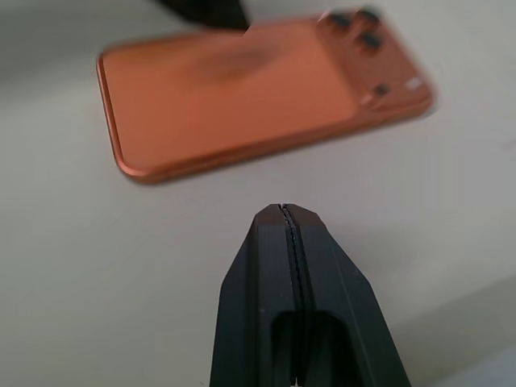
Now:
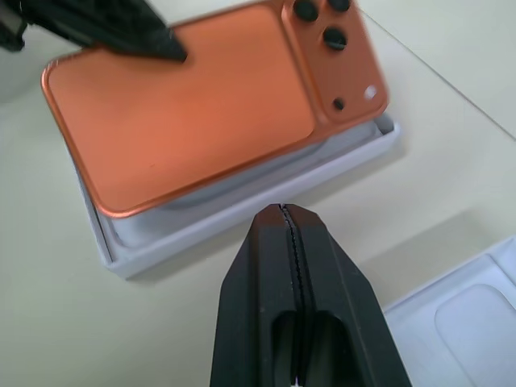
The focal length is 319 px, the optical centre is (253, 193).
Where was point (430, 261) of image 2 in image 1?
out of view
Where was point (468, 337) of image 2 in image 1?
out of view
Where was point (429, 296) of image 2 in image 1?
out of view
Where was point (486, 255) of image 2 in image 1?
out of view
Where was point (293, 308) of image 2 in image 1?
on the gripper
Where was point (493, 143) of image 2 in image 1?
out of view
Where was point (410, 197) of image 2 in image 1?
out of view
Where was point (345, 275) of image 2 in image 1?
on the gripper
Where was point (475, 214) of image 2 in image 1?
out of view
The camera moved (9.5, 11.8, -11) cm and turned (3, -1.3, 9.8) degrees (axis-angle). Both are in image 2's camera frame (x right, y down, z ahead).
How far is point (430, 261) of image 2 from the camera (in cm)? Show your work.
In image 1: out of view, so can't triangulate
Depth by eye: about 17.3 cm
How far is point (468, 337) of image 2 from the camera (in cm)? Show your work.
In image 1: out of view, so can't triangulate
Depth by eye: about 15.4 cm
